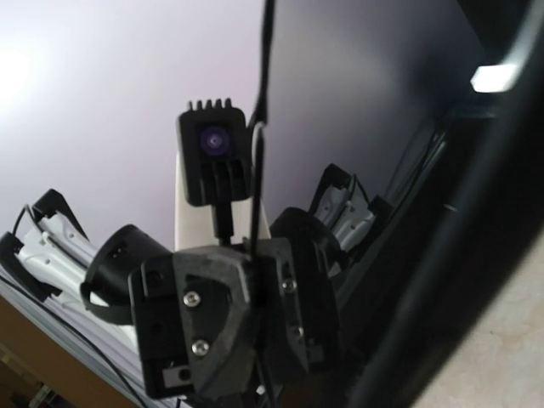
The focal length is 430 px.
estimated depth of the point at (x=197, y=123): 21.3 cm
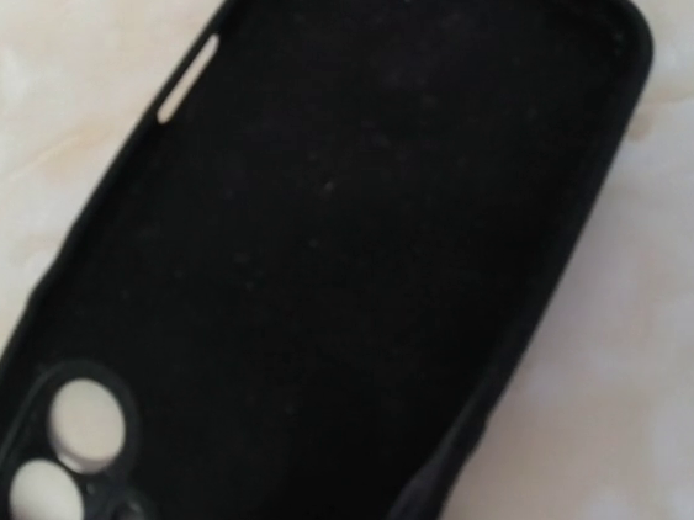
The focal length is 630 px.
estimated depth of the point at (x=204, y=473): 10.2 cm
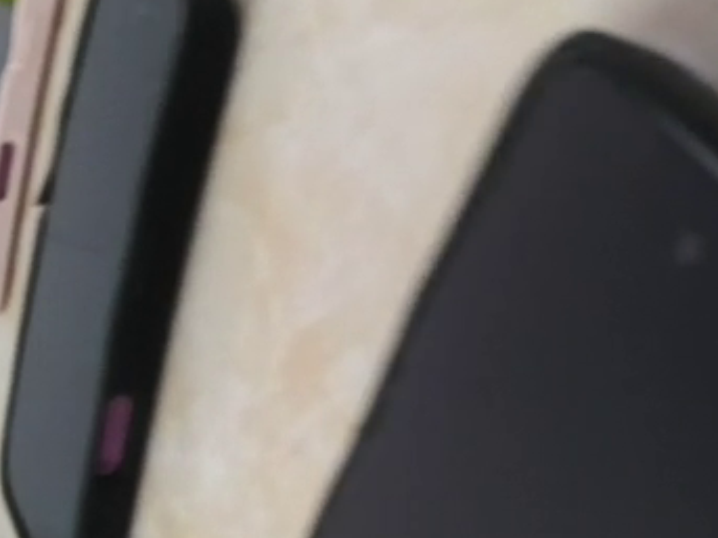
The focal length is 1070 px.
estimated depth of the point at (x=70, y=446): 24.0 cm
